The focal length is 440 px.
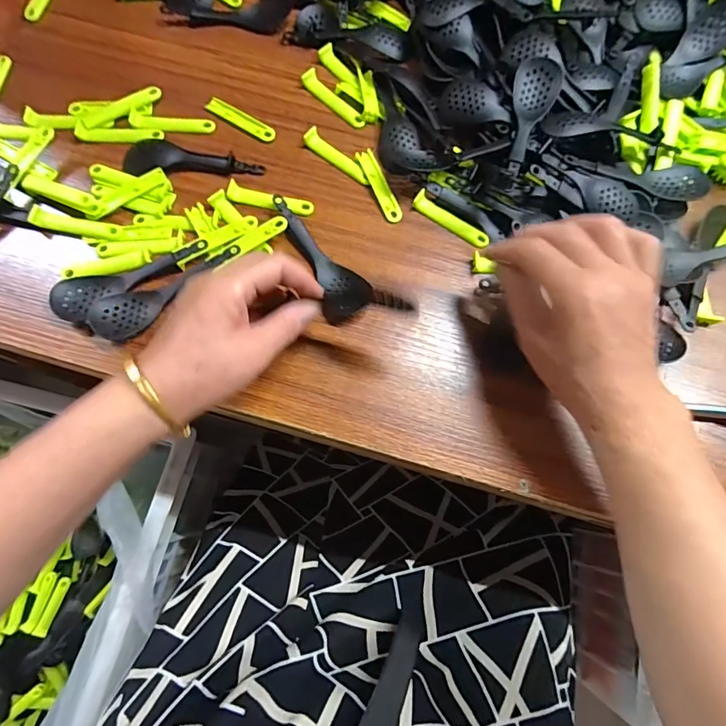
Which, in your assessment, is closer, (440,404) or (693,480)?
(693,480)

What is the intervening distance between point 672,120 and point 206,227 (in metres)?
0.43

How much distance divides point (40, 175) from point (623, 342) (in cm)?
49.4

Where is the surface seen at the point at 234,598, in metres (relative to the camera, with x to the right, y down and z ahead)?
(-0.136, 0.250, 0.472)

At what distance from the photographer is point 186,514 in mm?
656

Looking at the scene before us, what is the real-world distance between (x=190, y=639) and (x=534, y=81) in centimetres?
61.7

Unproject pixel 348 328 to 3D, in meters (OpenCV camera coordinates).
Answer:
(-0.013, -0.030, 0.376)

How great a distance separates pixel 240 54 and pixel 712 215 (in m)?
0.48

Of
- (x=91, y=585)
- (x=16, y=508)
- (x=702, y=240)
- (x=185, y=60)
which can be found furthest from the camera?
(x=91, y=585)

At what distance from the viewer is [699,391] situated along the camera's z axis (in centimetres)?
36.5

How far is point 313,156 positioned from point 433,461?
30.1cm

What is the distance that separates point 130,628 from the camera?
1.609 ft

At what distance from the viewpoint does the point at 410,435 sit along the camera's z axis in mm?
351

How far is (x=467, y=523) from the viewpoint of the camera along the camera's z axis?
0.56m

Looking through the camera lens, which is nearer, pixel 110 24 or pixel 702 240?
pixel 702 240

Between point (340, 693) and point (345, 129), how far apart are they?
1.638ft

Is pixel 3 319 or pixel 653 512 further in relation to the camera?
pixel 3 319

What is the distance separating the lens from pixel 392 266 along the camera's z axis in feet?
1.28

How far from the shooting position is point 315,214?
0.40m

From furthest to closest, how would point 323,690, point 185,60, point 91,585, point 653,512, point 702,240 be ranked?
point 91,585 > point 185,60 > point 702,240 > point 323,690 > point 653,512

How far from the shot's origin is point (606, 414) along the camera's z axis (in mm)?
276

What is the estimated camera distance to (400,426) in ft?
1.16

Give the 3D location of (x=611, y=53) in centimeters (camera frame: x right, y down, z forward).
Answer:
(24.0, -29.9, 43.0)
